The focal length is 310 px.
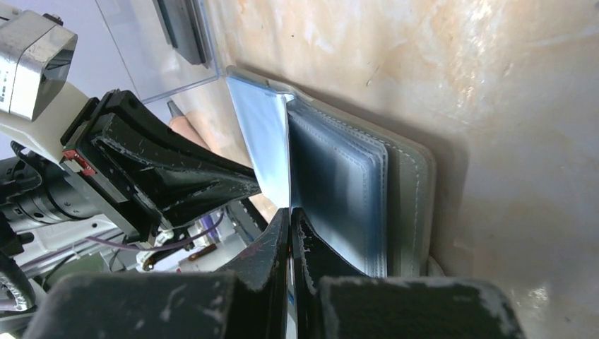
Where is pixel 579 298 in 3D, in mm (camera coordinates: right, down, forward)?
(62, 28, 67)

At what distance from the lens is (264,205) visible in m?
0.30

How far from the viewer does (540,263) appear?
0.234 feet

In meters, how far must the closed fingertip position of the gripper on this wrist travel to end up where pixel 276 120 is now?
0.05

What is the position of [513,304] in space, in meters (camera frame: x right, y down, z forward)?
(0.059, 0.037, 0.083)

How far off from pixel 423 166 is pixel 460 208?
0.02m

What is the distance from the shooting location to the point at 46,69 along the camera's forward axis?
0.15 m

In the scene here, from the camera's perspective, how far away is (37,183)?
0.20 m

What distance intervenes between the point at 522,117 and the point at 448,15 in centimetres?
2.7

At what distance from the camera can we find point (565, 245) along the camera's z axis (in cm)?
6.5

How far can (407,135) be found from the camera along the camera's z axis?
0.302 feet

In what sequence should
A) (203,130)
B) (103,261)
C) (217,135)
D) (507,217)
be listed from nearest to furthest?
(507,217), (217,135), (203,130), (103,261)

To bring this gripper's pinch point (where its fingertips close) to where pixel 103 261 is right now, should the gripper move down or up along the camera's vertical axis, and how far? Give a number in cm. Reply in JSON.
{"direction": "down", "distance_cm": 22.9}

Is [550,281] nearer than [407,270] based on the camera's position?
Yes

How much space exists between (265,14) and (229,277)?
0.13 m

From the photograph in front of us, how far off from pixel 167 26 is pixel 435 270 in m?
0.28

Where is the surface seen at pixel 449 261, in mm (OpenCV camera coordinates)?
(49, 29, 99)

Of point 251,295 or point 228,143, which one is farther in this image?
point 228,143

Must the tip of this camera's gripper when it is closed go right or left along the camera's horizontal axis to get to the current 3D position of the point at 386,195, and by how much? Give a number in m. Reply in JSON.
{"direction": "right", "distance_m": 0.034}

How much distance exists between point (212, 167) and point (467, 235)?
0.18 meters

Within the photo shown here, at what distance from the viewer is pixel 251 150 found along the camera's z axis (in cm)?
20.8

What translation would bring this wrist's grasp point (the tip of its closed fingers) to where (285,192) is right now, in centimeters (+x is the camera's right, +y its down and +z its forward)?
(-0.5, -0.7, 4.7)

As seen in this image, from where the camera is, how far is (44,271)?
75.1 cm

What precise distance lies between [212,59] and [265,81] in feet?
0.33

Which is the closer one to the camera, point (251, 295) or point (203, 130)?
point (251, 295)

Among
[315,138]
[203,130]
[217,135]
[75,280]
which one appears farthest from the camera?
[203,130]

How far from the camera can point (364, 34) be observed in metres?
0.09
